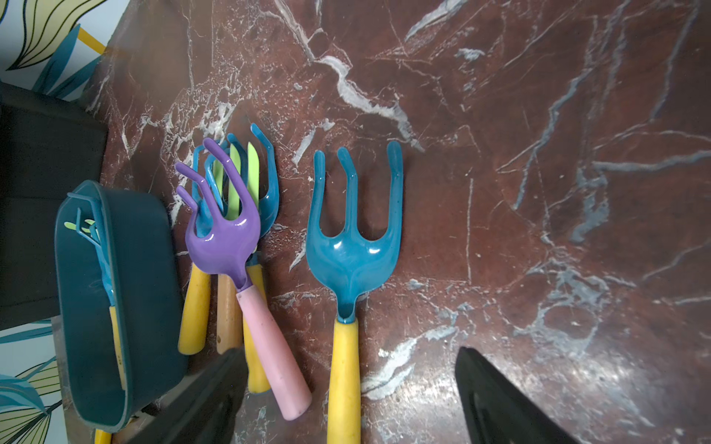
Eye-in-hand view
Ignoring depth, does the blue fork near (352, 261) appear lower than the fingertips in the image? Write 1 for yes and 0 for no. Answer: 0.
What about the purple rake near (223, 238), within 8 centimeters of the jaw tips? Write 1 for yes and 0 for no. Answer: 0
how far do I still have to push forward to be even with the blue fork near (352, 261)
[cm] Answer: Approximately 8.4 centimeters.
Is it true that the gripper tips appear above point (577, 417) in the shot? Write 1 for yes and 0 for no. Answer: 1.
